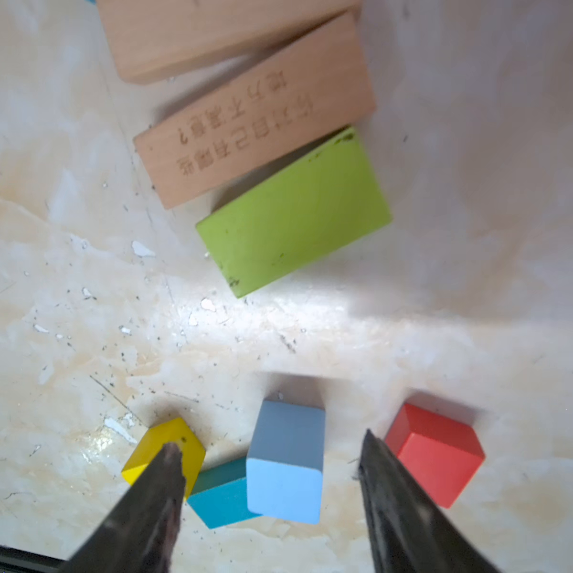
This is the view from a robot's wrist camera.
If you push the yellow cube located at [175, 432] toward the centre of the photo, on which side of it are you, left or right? left
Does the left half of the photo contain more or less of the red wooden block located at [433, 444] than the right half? less
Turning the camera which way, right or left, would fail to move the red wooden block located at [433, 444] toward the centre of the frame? left
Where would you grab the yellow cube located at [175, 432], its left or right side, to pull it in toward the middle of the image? right
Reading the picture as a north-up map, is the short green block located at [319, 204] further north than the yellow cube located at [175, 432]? yes
